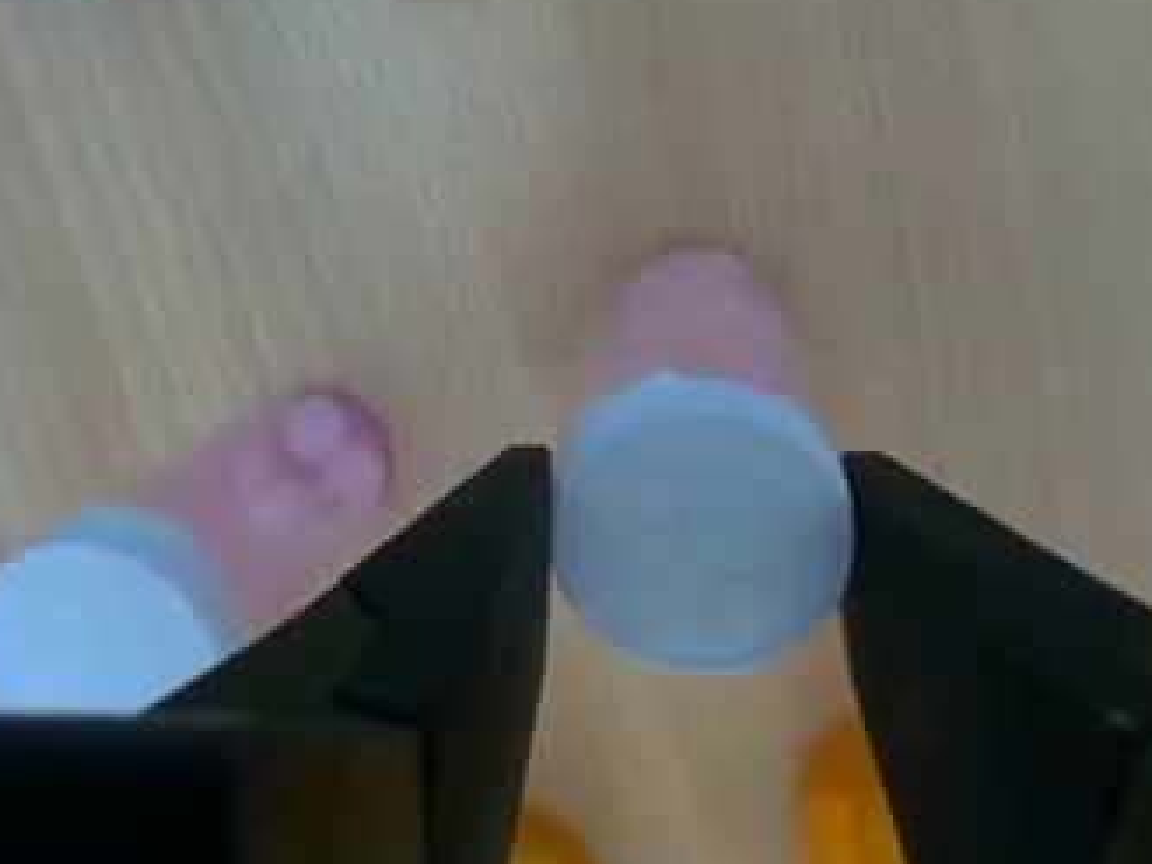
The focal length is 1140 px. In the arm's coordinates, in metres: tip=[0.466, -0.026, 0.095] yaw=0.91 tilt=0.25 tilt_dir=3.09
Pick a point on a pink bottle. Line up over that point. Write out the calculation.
Pink bottle: at (688, 519)
Spot straight below the gripper: (699, 504)
Gap right in the image ≈ 0.000 m
Gap up in the image ≈ 0.002 m
Image right, in the arm's axes = (cos(yaw), sin(yaw)) = (cos(0.91), sin(0.91)) = (0.614, 0.790)
Image up, in the arm's axes = (-sin(yaw), cos(yaw)) = (-0.790, 0.614)
Move = gap right * image right + gap up * image up = 0.000 * (0.614, 0.790) + 0.002 * (-0.790, 0.614) = (-0.002, 0.001) m
Goal = tip + move = (0.466, -0.026) + (-0.002, 0.001) = (0.464, -0.025) m
Distance to move = sqrt((-0.002)^2 + 0.001^2) = 0.002 m
Lined up already (within 0.02 m)? 0.002 < 0.02, so yes
